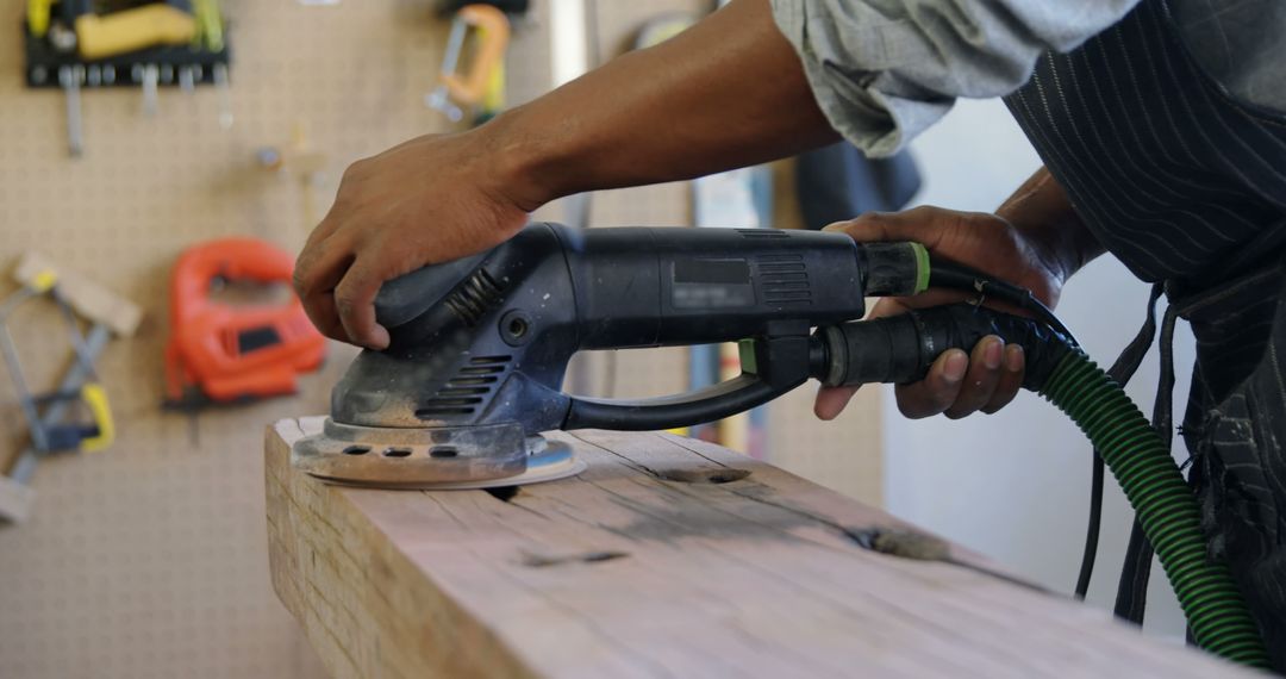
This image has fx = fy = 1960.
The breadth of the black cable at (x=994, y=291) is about 1.1 cm.
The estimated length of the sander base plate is 15.3 cm.
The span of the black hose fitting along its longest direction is 14.3 cm.
